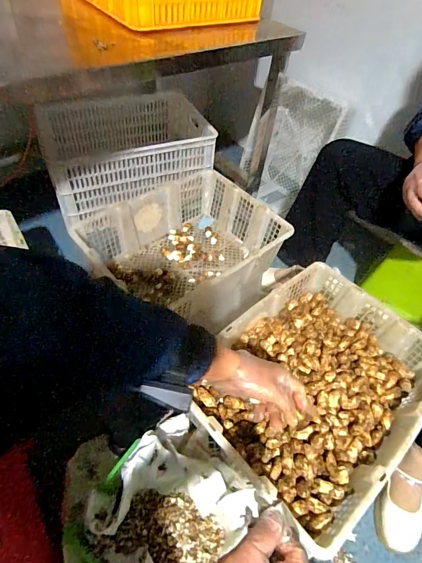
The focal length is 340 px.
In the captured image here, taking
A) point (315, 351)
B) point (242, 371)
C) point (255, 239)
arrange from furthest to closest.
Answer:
point (255, 239), point (315, 351), point (242, 371)

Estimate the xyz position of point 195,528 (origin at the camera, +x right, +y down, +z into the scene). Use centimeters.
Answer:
(-3.0, 49.3, 67.5)

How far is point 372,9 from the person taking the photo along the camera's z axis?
43.30 inches

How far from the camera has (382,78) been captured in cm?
118.6

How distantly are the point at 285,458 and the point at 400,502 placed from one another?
0.401m

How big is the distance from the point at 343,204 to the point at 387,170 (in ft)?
0.471

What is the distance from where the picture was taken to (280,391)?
1.473 feet

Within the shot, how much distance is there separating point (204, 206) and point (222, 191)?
0.307 ft

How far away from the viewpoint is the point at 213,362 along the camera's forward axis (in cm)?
44.7

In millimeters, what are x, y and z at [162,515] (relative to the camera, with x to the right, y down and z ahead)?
(-98, 472, 684)

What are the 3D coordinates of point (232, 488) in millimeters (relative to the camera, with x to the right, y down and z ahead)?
(42, 407, 664)

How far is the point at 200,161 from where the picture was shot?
4.021 ft

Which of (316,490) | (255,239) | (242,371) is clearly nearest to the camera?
(242,371)

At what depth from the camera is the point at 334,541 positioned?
46.7cm

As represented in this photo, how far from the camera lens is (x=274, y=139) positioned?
155.1 cm

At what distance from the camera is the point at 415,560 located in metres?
0.722

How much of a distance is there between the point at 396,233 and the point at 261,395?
0.728 meters

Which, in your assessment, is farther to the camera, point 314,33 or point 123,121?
point 123,121

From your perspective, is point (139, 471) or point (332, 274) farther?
point (332, 274)

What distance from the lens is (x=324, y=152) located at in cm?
90.8

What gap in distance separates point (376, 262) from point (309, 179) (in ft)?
1.050

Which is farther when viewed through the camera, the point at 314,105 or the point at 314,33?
the point at 314,105

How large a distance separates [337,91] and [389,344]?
1.004 m
